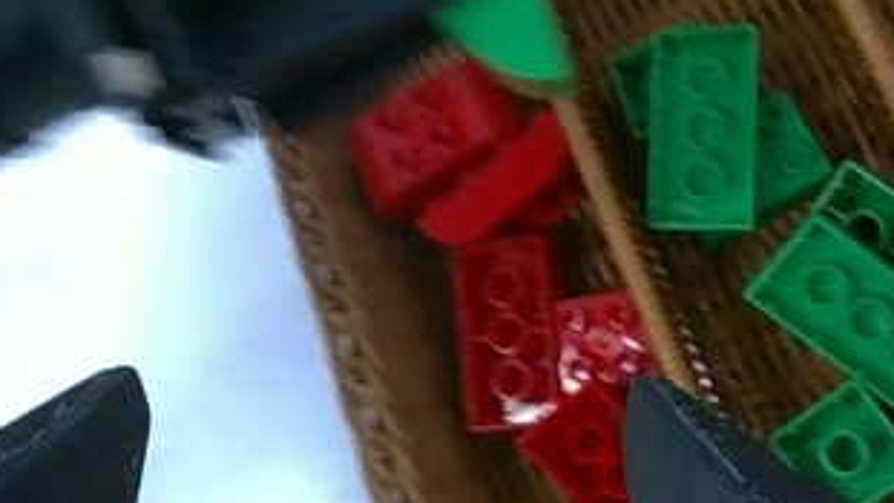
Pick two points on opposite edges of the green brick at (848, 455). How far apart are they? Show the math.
Physical size ≈ 3.2 cm
Endpoints: (813, 408), (882, 500)
Size in the image = √((882 - 813)² + (500 - 408)²) = 115 px
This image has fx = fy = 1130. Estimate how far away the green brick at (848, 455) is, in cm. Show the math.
Depth = focal length × physical size / size in the image = 1130 × 3.2 / 115 = 31.4 cm
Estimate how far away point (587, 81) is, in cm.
38.8
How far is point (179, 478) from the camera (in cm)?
46.7
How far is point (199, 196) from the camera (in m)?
0.488
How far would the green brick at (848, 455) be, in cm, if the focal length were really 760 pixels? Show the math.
Depth = focal length × physical size / size in the image = 760 × 3.2 / 115 = 21.1 cm
